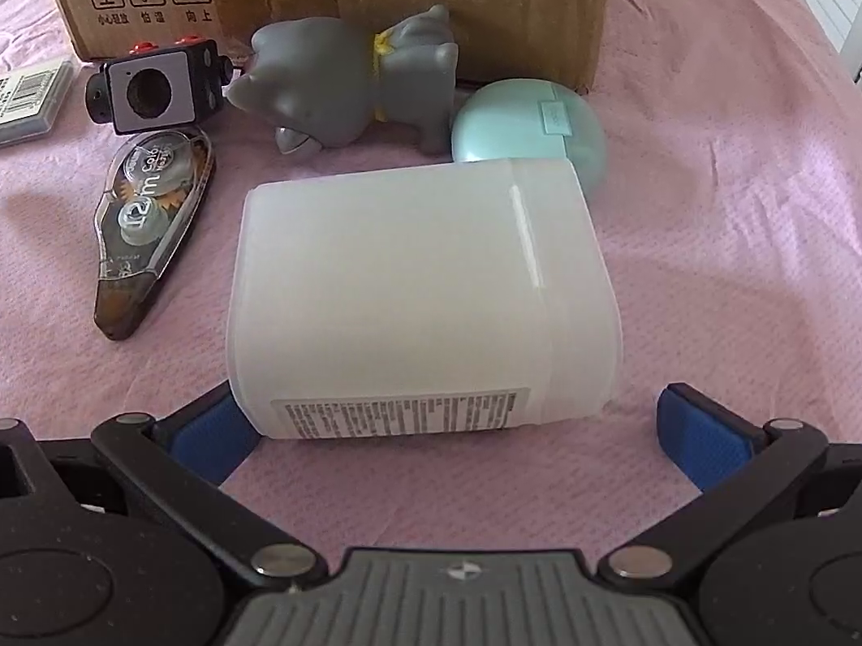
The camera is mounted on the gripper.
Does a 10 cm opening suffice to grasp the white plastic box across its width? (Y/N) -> Y
